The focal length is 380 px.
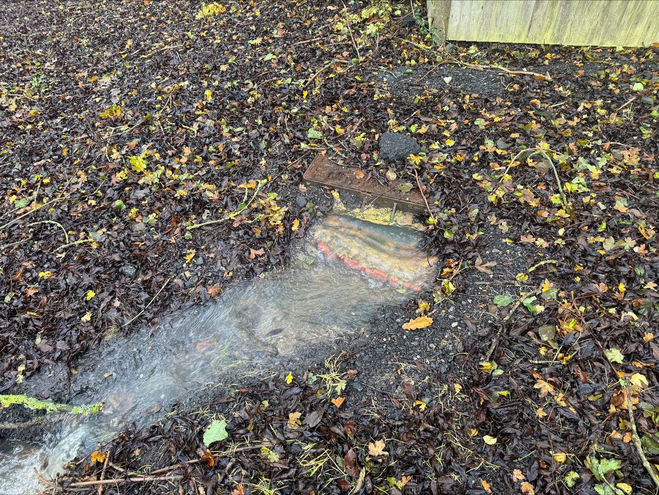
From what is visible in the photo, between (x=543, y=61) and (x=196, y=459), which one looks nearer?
(x=196, y=459)

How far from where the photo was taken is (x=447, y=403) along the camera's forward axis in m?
2.20

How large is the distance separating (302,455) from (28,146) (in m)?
4.32

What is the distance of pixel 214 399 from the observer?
2.38 m

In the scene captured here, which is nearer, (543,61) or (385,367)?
(385,367)

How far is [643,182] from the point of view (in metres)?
3.00

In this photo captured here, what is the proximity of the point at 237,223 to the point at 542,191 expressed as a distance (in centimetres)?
249

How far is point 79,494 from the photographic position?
2078 mm

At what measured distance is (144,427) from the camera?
7.66ft

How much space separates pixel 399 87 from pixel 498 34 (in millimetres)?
1419

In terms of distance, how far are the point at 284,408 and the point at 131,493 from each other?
0.91m

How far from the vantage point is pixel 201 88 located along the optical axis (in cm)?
441

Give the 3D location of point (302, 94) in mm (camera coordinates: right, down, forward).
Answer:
(-291, -1678, 4184)

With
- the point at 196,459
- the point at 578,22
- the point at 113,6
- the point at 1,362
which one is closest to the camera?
the point at 196,459

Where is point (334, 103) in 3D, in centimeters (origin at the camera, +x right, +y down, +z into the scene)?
(5, -153, 406)

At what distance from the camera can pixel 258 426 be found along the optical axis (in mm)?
2199

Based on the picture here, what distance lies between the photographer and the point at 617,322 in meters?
2.30

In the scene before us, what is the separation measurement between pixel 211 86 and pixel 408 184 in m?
2.71

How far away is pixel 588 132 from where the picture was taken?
3424 millimetres

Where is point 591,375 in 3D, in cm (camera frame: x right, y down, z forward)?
(149, 72, 217)

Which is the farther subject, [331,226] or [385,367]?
[331,226]

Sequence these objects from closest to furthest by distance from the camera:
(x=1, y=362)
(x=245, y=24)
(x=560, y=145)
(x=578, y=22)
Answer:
(x=1, y=362), (x=560, y=145), (x=578, y=22), (x=245, y=24)

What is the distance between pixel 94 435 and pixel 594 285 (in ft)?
10.9
